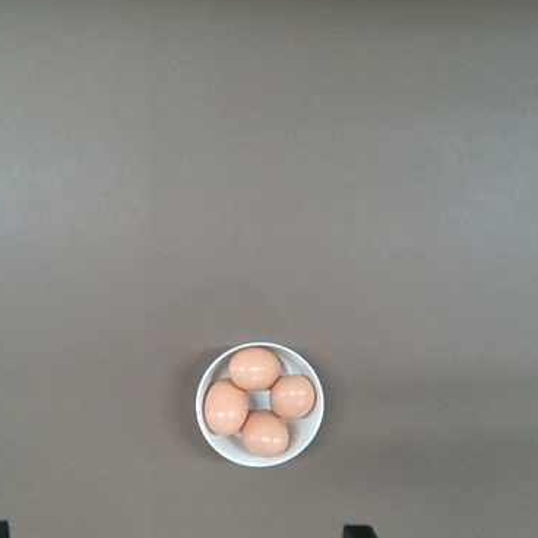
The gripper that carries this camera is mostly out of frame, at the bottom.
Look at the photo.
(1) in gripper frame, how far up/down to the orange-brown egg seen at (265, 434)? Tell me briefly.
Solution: You'd move 3.2 inches down.
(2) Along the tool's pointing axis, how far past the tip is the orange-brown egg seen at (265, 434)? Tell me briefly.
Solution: Roughly 14.4 inches.
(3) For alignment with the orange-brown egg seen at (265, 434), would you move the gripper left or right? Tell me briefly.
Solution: Going by the photo, right.
